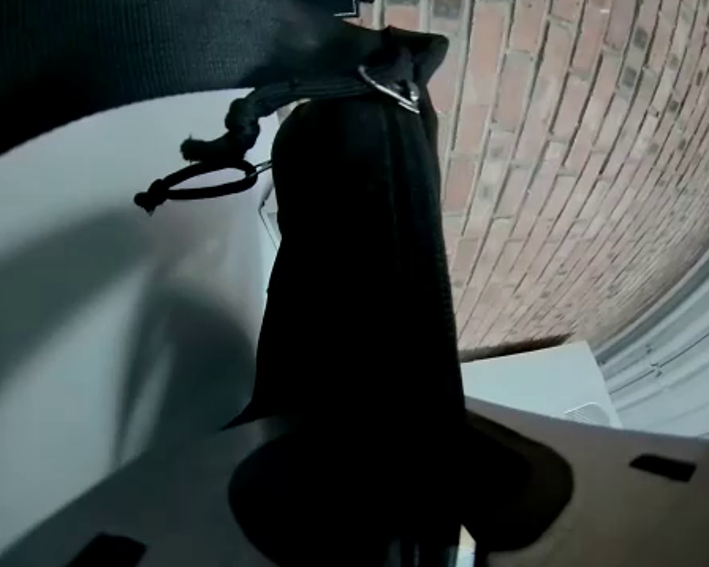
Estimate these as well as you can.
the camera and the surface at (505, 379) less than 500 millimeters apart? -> no
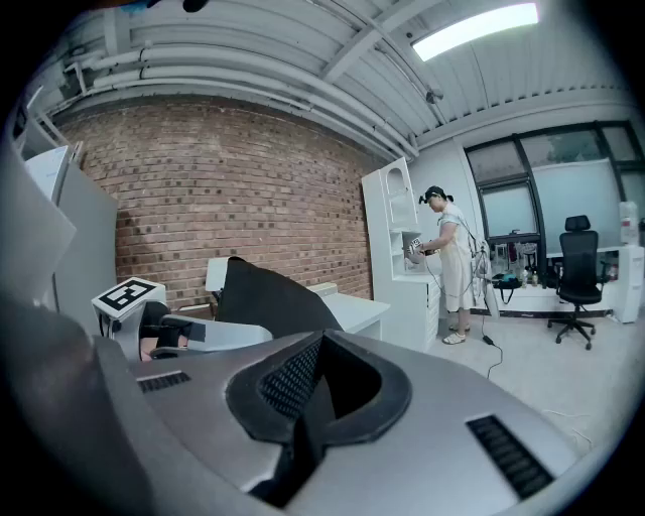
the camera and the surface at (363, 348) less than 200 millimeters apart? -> yes
